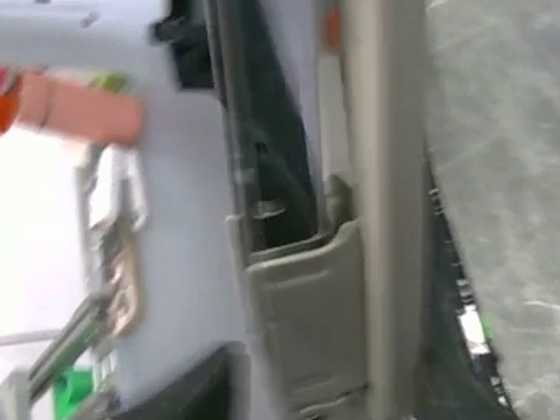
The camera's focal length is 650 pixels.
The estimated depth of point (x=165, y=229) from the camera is 73 centimetres.
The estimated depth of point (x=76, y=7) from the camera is 39 centimetres.
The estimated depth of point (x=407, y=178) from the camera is 10 centimetres.
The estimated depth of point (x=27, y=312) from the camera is 205 centimetres.
